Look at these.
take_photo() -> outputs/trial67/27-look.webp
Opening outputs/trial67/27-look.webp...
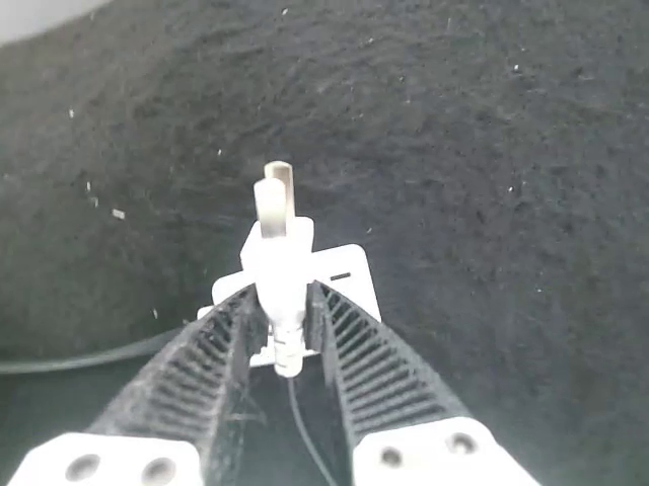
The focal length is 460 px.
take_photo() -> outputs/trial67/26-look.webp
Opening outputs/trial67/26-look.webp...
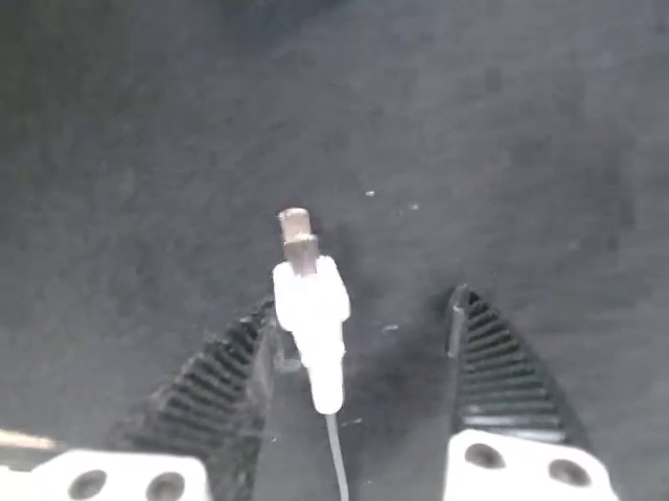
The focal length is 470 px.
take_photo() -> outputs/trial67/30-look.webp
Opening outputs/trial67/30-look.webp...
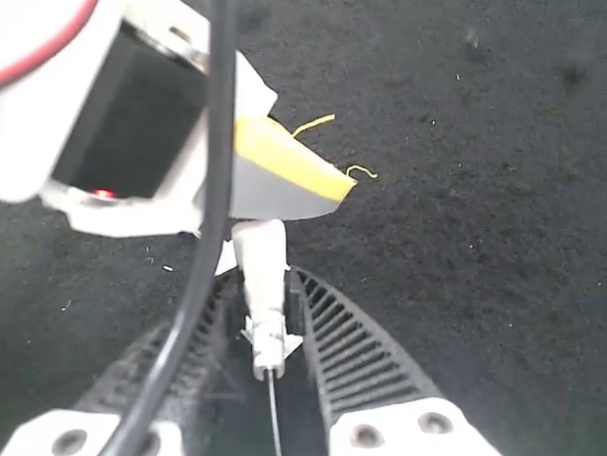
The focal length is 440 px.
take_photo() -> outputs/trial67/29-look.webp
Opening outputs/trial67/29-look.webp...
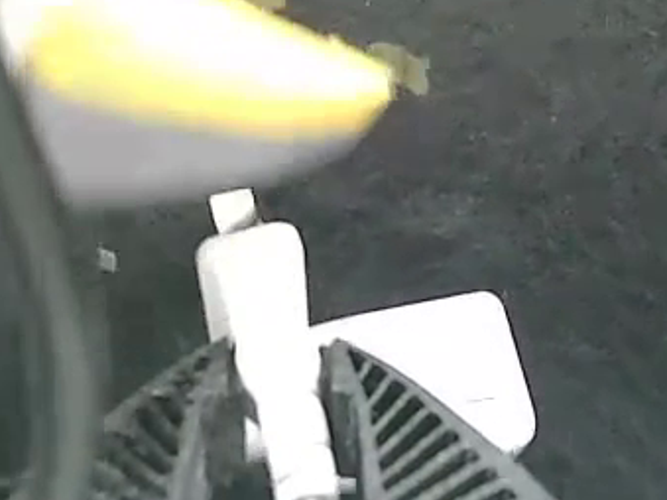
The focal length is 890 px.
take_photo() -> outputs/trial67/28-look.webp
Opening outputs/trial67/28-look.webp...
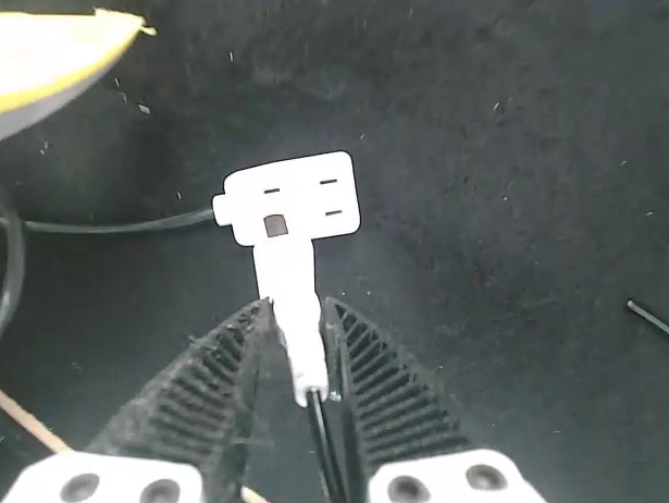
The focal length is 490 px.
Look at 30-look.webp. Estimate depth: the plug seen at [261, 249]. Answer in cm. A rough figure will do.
~12 centimeters
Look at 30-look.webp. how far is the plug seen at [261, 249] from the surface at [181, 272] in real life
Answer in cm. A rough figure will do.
~9 centimeters
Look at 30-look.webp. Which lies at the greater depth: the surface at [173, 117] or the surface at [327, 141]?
the surface at [327, 141]
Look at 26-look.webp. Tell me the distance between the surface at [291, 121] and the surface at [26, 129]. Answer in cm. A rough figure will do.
~6 centimeters
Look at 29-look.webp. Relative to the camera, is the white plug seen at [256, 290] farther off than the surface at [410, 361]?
nope
